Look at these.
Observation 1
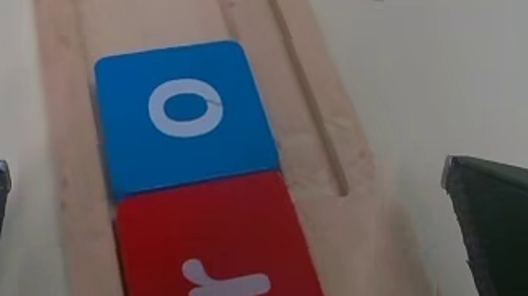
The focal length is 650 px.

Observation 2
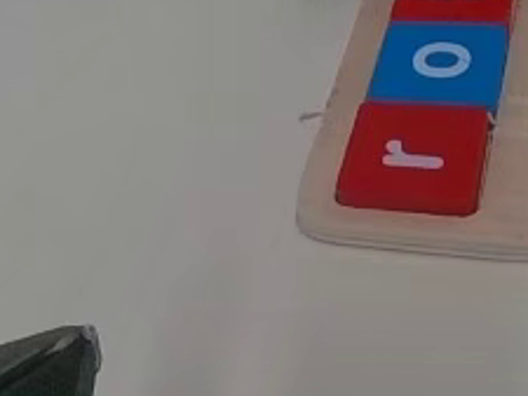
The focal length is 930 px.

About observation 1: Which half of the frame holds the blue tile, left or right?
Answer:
Left.
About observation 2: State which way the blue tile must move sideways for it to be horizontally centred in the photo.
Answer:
Left.
